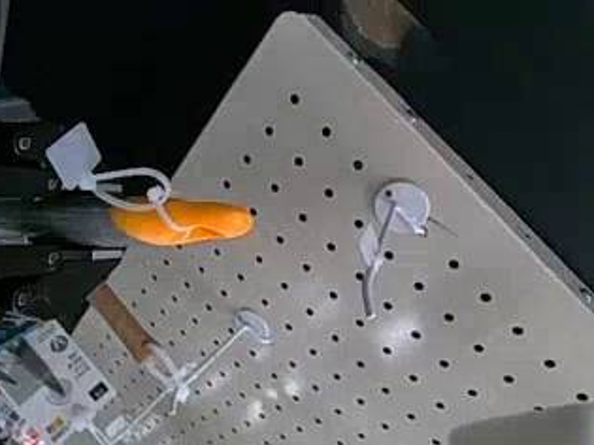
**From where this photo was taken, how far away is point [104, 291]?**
Roughly 294 mm from the viewpoint.

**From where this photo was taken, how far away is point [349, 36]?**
Roughly 261 mm from the viewpoint.

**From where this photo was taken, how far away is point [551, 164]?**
Roughly 243 mm from the viewpoint.

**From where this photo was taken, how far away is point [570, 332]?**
Roughly 247 mm from the viewpoint.

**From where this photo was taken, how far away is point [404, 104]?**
Roughly 257 mm from the viewpoint.

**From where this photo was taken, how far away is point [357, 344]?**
Roughly 320 mm from the viewpoint.

